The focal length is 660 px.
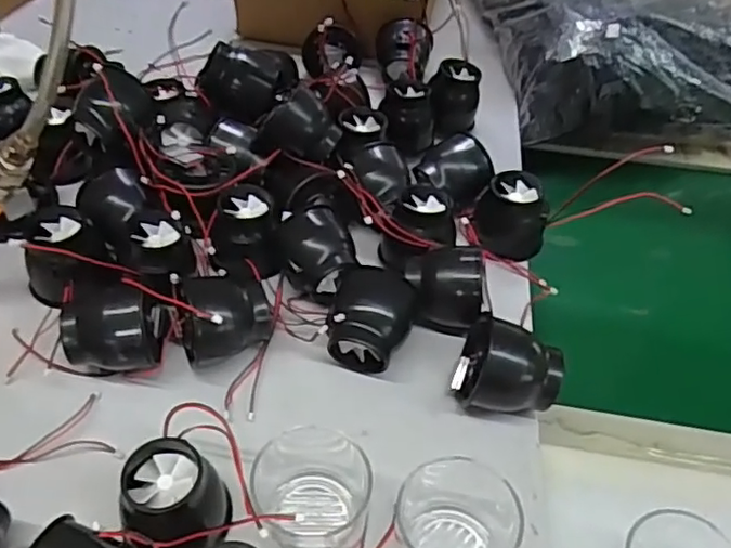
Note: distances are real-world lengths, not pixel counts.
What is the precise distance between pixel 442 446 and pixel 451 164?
22.1 cm

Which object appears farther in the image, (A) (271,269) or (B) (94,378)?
(A) (271,269)

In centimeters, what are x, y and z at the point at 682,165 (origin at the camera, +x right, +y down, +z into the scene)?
(31.1, -10.7, 66.1)

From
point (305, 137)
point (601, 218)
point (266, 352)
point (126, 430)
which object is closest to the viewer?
point (126, 430)

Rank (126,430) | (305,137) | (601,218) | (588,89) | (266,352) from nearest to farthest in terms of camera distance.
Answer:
(126,430) → (266,352) → (305,137) → (588,89) → (601,218)

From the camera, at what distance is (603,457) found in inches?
16.93

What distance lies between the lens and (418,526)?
0.36 metres

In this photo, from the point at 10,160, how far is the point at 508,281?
1.081 feet

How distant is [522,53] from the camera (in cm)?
65.7

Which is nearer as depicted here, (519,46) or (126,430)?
(126,430)

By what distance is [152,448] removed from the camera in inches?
13.22

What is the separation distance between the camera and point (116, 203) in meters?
0.46

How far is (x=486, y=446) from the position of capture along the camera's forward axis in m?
0.40

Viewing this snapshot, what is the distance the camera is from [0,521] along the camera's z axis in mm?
329

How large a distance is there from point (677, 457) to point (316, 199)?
0.30 metres

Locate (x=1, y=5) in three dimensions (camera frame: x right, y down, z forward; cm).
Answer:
(-43.6, -32.1, 77.5)

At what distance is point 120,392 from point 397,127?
31.4 cm

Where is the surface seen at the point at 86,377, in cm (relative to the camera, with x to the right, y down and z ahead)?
(-17.6, 6.5, 40.9)

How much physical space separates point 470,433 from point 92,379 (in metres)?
0.24

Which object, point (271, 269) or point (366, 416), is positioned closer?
point (366, 416)

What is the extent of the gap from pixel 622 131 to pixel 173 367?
1.578 feet

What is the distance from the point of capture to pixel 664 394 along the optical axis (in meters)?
1.22

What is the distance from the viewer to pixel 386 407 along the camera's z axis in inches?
16.18
